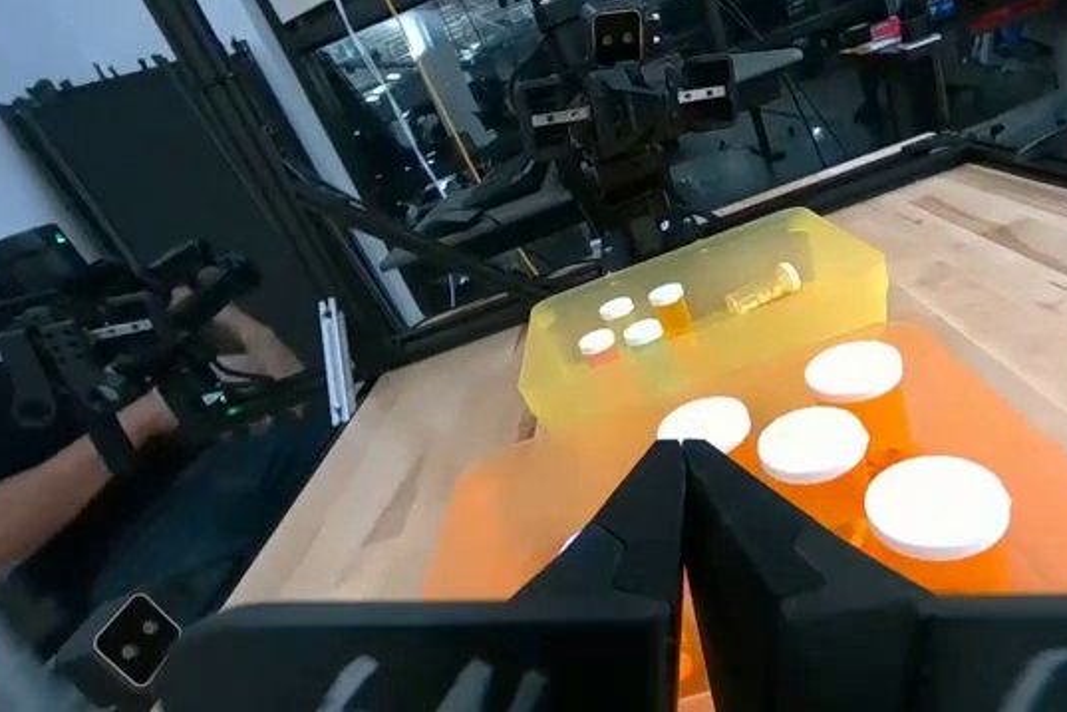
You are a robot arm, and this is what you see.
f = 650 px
Please say which way the round white cap @ (855, 372) must be moved horizontally for it to be centred in this photo. Return JSON.
Answer:
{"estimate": "left"}
Is the round white cap @ (855, 372) under 0.02m across? Return JSON.
Answer:
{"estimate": false}
